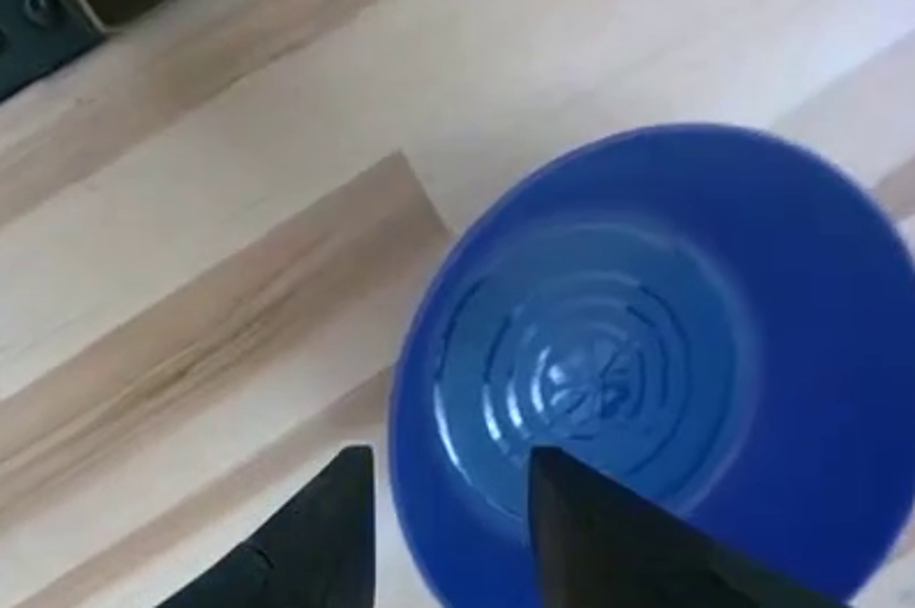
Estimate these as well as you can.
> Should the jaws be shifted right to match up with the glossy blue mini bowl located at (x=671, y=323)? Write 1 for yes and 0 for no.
1
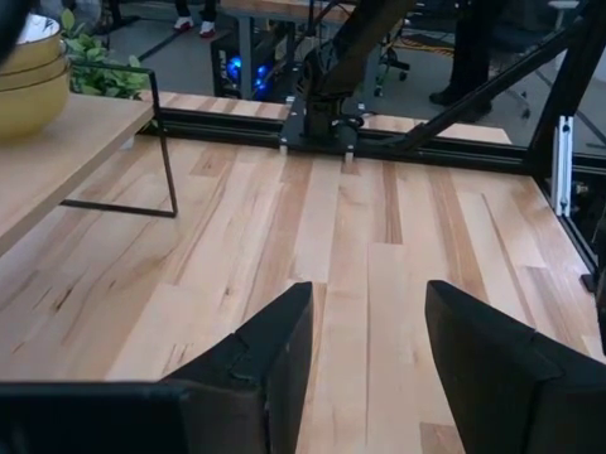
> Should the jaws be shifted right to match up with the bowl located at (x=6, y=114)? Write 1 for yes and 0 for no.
0
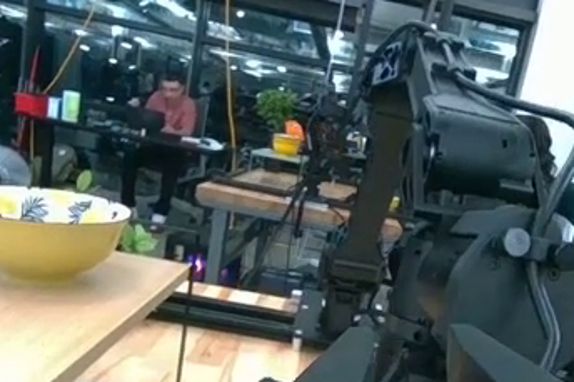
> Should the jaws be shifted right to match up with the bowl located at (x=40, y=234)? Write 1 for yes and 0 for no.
0
